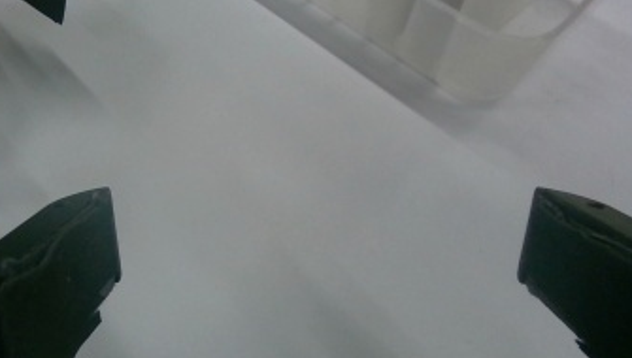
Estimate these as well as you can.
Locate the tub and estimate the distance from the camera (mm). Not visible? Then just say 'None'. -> 451,36, 196 mm
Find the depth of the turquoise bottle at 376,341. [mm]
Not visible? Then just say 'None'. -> None
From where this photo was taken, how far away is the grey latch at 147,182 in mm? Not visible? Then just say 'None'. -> None
